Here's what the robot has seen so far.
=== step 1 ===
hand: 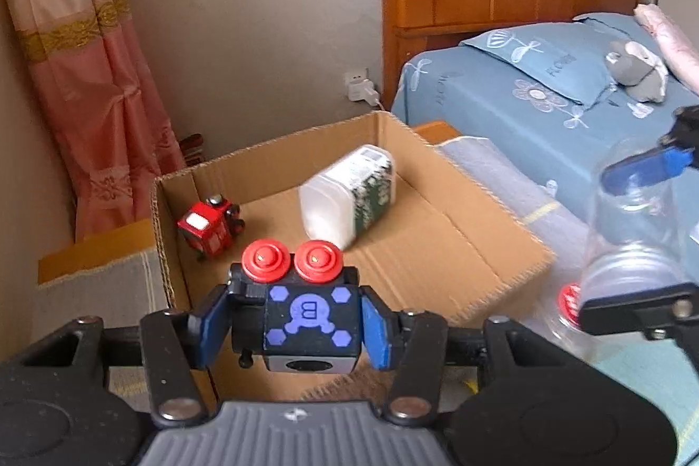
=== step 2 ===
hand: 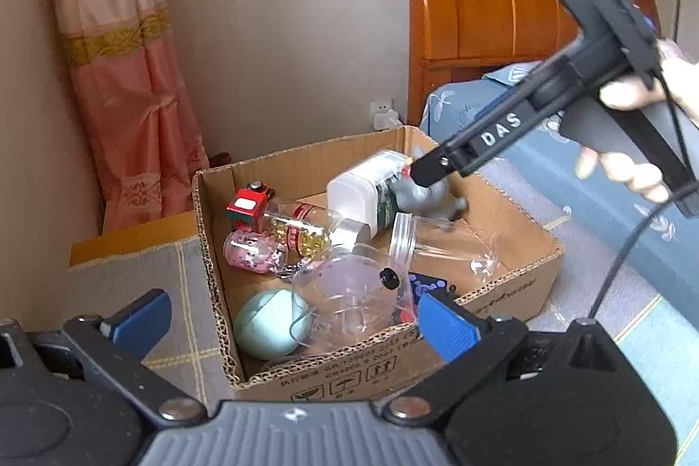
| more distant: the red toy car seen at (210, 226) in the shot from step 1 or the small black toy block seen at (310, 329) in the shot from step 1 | red toy car |
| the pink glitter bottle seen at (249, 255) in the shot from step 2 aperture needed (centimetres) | 3.3 |
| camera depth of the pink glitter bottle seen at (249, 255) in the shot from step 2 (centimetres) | 32.8 |
